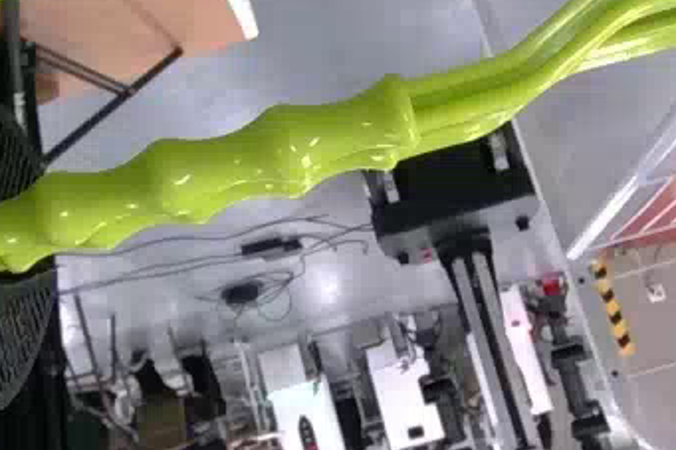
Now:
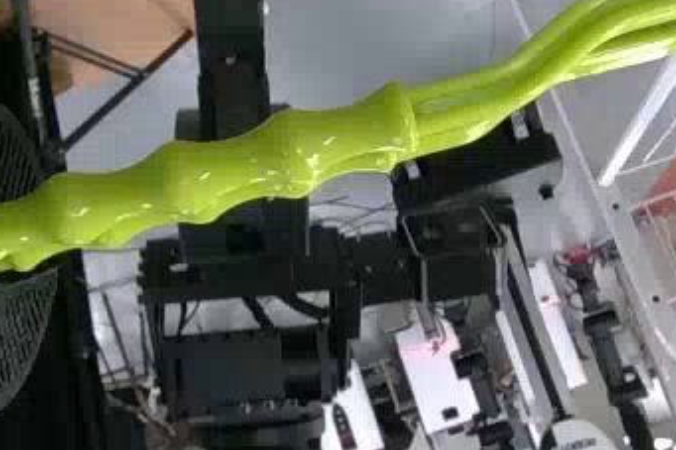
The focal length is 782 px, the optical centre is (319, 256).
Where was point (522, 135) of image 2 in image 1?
[502, 167]
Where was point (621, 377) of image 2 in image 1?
[585, 411]
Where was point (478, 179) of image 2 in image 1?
[456, 208]
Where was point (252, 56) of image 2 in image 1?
moved
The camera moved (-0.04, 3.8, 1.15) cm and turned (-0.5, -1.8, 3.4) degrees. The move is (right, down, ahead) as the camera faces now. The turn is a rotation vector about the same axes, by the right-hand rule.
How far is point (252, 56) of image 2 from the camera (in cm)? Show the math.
Match in image 1: it moved, so can't triangulate
Depth ≈ 27.6 cm
